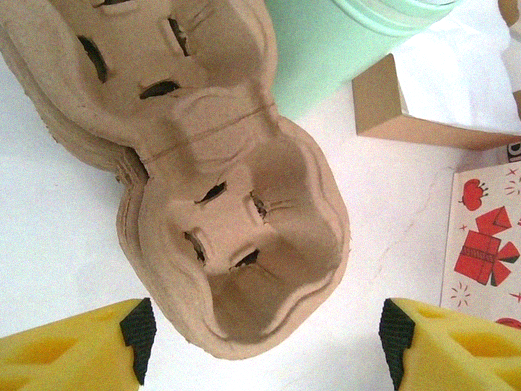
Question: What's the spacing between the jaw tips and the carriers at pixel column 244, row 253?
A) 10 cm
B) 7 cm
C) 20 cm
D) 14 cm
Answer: A

